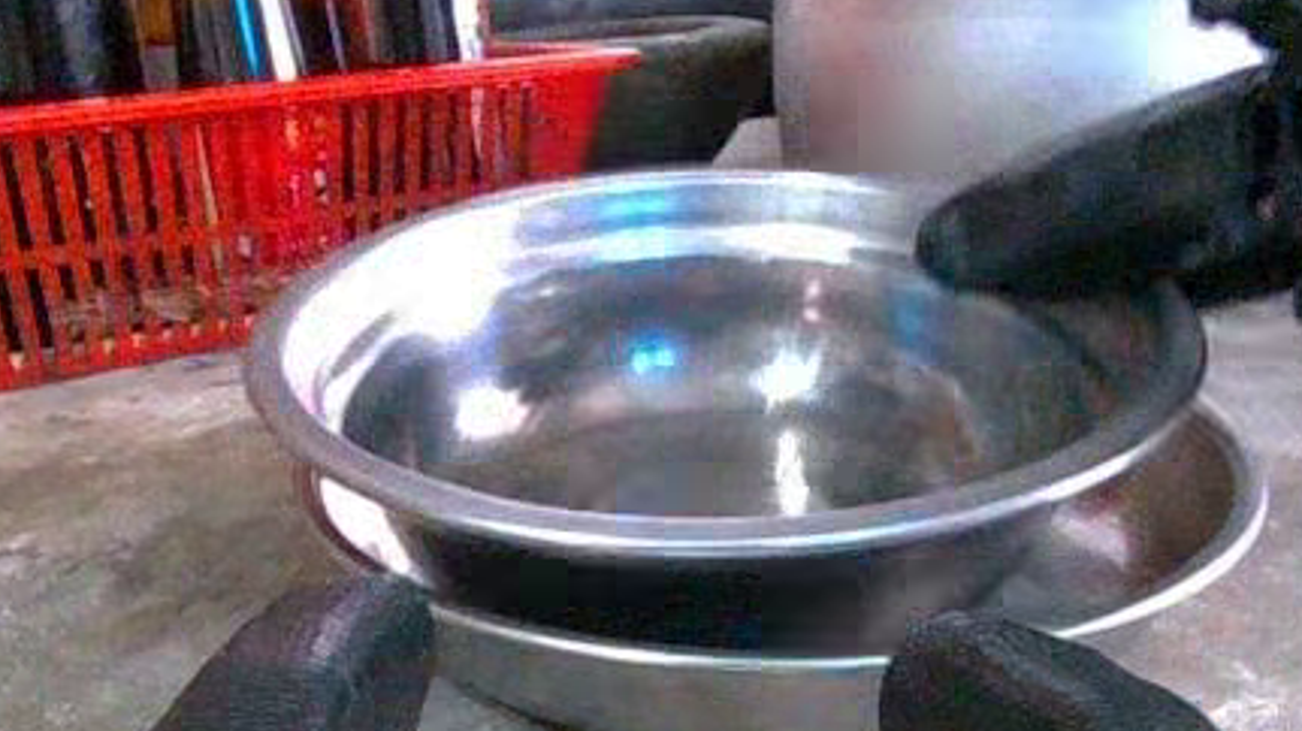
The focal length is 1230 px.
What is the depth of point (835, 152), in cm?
43.9
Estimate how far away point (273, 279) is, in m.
0.423
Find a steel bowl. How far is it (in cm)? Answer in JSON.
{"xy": [684, 406], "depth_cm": 27.0}
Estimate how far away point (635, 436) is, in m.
0.266
